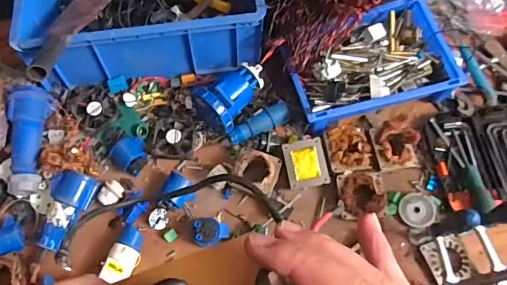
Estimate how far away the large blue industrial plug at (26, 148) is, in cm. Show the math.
Edge pixels: (31, 85), (16, 196)
Physical span ≈ 21.5 cm
Span in pixels = √((31 - 16)² + (196 - 85)²) = 112 px
Focal length ≈ 450 px
Distance = focal length · physical span / span in pixels = 450 · 21.5 / 112 = 86.4 cm
